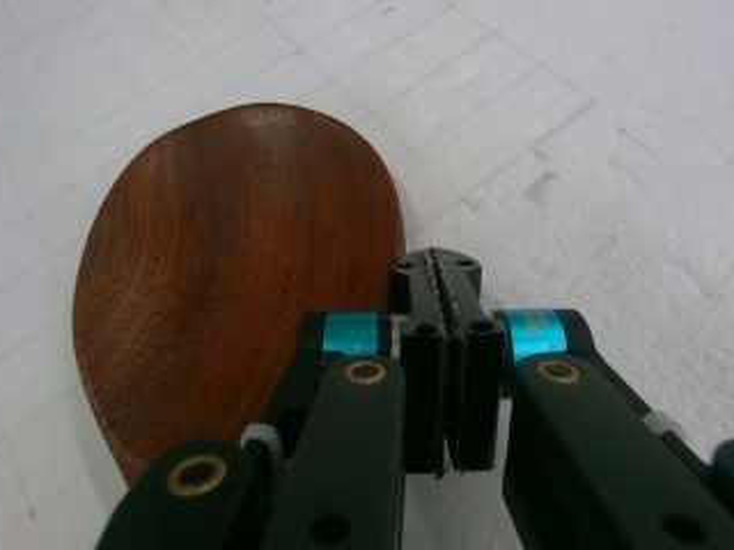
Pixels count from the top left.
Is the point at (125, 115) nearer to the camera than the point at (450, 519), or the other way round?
The point at (450, 519).
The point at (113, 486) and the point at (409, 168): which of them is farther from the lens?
The point at (409, 168).
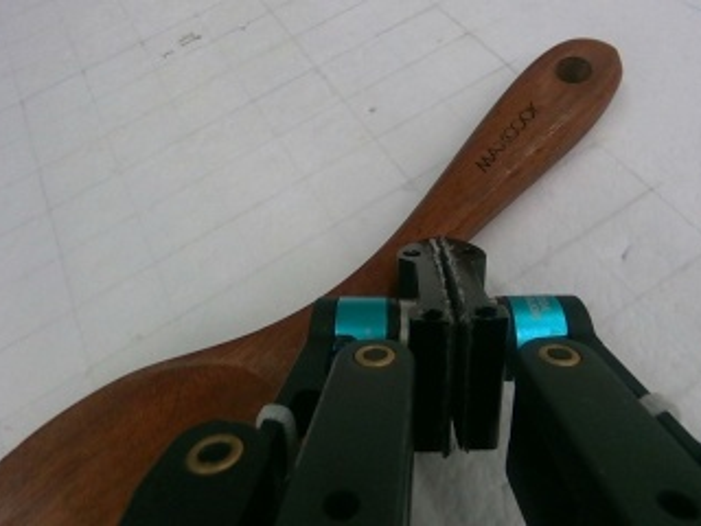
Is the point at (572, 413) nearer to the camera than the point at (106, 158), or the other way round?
The point at (572, 413).
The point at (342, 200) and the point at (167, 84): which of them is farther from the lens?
The point at (167, 84).
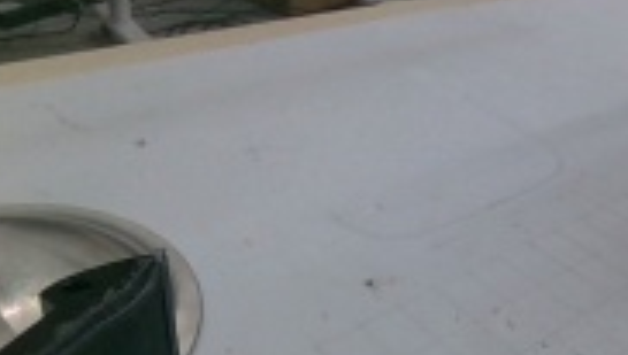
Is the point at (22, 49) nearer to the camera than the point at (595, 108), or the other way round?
The point at (595, 108).
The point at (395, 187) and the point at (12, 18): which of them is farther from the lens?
The point at (12, 18).
